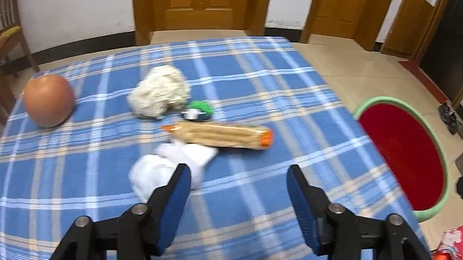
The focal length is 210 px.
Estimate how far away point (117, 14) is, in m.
1.166
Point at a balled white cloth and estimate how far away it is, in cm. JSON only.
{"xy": [165, 90], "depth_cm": 21.1}
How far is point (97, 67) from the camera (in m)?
0.287
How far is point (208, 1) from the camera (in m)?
1.491
